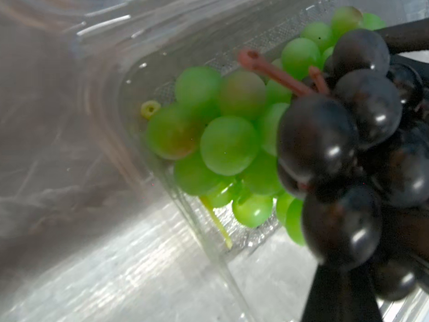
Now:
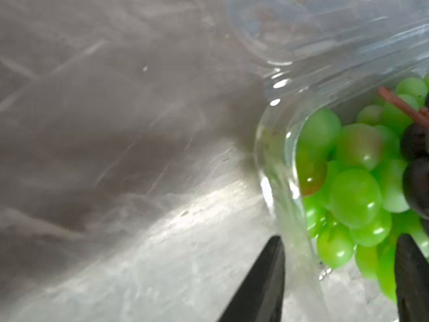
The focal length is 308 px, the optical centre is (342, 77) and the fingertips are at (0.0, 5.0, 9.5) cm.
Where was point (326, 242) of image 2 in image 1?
[238, 204]
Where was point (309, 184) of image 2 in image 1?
[176, 144]
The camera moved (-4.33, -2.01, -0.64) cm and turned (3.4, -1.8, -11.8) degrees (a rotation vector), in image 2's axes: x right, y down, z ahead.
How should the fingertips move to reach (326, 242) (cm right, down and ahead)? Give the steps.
Match in image 1: (238, 204)
Lens distortion: small
Without the rotation = (238, 204) rotated by (-3.4, 1.8, 11.8) degrees = (220, 201)
Shift in x = 220 - 326 = -106 px
Pixels from centre = 220 - 342 = -122 px
Depth = (focal length * move right - pixels from centre * move ahead) / shift = (308 * (-4.33) - (-122) * (-0.64)) / (-106) = (-1333.64 - 78.08) / (-106) = -1411.72 / (-106) = 13.3 cm
Right of the camera: about -0.7 cm
Down from the camera: about 6.7 cm
Offset = (right, down, depth) - fingertips = (-0.7, 6.7, 13.3) - (0.0, 5.0, 9.5) = (-0.7, 1.7, 3.8) cm
Between the fingers? no
